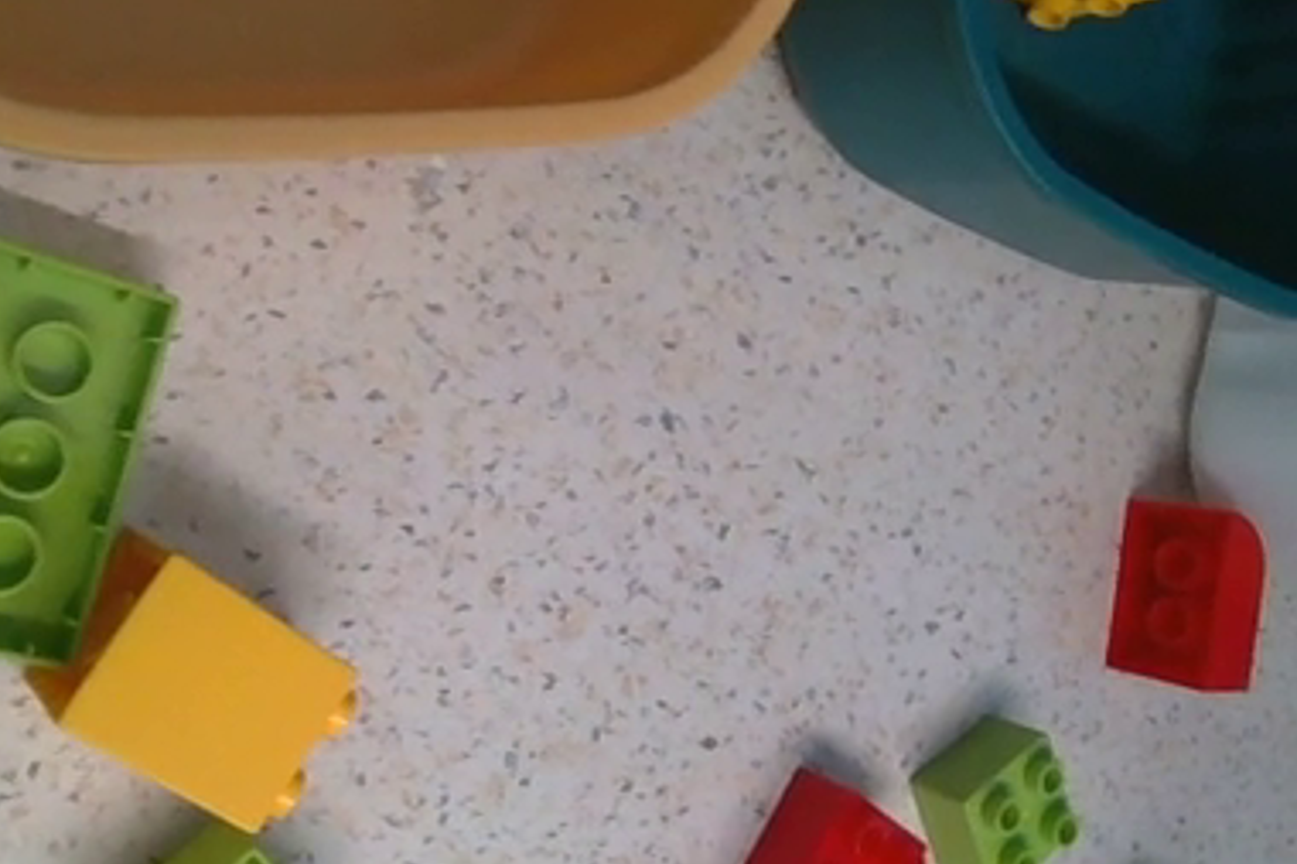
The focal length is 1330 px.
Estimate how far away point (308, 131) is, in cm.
17.2
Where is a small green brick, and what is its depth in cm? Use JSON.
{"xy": [994, 790], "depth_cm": 32.4}
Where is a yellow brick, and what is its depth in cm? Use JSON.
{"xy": [192, 681], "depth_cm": 20.8}
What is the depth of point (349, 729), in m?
0.257
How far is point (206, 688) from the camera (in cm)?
21.0
